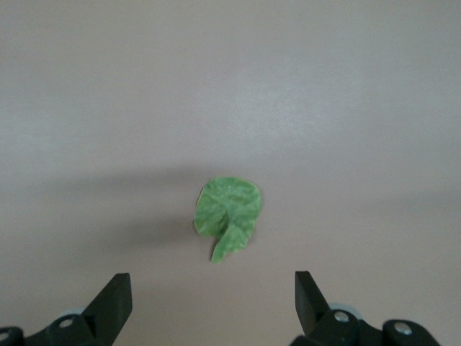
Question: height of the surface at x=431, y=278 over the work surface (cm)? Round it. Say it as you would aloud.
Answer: zero centimetres

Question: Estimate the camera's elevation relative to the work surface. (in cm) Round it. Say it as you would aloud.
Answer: forty-four centimetres

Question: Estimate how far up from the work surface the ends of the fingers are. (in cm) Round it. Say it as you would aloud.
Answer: twenty-eight centimetres

